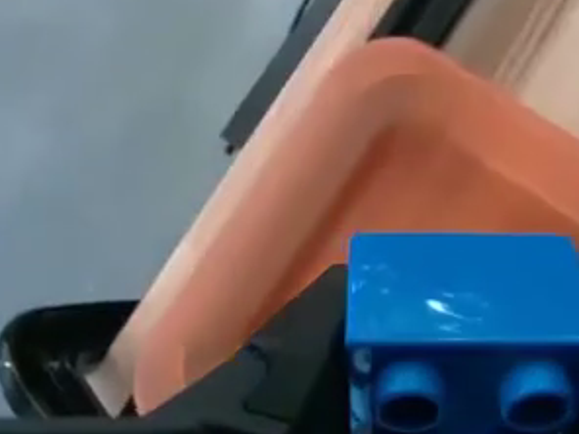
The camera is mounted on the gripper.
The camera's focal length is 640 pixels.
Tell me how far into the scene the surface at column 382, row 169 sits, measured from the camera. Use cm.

23

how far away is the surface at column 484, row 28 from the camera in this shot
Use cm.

22

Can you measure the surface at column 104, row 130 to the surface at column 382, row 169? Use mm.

1178

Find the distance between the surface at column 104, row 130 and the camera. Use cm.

133

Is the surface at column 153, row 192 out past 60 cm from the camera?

yes

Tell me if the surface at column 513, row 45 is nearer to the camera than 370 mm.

yes

